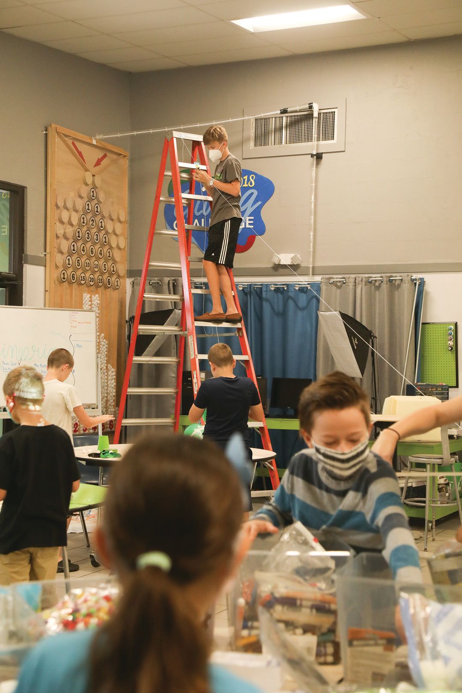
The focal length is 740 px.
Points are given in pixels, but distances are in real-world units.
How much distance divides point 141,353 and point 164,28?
125 inches

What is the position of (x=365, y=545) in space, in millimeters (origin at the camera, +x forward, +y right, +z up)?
(1598, 289, -426)

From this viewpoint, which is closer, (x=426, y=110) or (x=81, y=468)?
(x=81, y=468)

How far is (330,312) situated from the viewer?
6895 mm

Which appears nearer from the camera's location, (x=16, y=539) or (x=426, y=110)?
(x=16, y=539)

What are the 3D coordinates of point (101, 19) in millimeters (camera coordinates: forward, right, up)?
(6789, -1180, 2979)

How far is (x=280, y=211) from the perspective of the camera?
7832 millimetres

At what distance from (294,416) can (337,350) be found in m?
0.77

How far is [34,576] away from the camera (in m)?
3.18

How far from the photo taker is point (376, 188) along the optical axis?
7.38 meters

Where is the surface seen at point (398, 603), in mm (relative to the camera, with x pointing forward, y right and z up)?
(1254, 282, -433)

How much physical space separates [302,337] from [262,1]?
314 cm

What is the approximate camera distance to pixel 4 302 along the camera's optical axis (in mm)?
6895

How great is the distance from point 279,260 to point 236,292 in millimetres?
1047

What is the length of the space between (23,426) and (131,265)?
218 inches

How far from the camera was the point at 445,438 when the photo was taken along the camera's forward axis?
5.64 m

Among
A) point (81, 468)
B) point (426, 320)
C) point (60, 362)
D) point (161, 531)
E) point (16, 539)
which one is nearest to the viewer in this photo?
point (161, 531)

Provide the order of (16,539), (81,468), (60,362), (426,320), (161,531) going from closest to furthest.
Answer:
(161,531) < (16,539) < (60,362) < (81,468) < (426,320)

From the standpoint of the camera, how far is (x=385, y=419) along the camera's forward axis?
563 cm

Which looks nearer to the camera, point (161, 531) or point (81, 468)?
point (161, 531)

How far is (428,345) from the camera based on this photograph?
23.4 feet

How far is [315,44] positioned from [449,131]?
159 cm

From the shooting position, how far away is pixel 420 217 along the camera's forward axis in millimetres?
7195
